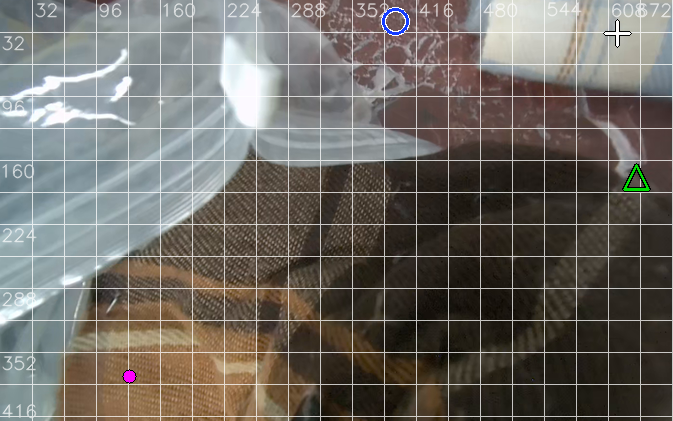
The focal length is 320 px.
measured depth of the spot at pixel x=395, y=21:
0.22 metres
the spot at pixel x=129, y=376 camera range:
0.16 metres
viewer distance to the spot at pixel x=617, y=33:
0.14 metres
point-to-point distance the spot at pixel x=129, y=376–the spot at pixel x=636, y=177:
0.27 metres
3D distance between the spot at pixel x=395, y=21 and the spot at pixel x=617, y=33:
0.12 metres
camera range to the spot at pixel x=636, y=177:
0.16 metres
